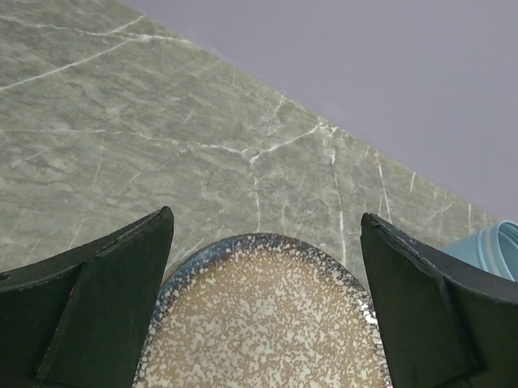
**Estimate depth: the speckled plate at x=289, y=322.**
Approximately 340 mm.

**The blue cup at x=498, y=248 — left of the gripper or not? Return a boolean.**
False

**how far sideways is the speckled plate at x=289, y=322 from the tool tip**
Right: 16 mm.

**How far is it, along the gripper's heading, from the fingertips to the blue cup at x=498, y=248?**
Approximately 79 mm.

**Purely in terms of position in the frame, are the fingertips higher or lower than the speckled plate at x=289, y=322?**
Higher.

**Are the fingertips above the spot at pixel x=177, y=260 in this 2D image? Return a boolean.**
True.

